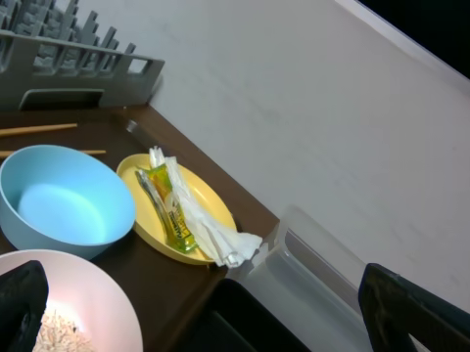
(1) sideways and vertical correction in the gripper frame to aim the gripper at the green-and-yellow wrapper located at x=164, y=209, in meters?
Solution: Left 0.045 m, then down 0.138 m.
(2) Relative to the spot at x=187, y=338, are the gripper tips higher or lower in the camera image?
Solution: Higher.
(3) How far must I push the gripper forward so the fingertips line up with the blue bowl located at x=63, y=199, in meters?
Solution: Around 0.212 m.
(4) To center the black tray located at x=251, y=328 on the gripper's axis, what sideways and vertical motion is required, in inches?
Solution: Right 2.1 in, then down 8.3 in.
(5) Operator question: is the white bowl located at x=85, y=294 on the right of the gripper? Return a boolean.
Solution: False
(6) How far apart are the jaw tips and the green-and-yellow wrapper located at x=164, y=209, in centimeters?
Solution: Around 31.3 cm.
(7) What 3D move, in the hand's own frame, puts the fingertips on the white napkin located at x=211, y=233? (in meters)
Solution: Right 0.014 m, then down 0.158 m, then forward 0.255 m.
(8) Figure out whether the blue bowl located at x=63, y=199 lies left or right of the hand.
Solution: Left.
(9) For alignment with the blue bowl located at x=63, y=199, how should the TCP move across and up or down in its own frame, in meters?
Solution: Left 0.141 m, then down 0.088 m.
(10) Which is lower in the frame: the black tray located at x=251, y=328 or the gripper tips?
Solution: The black tray located at x=251, y=328.
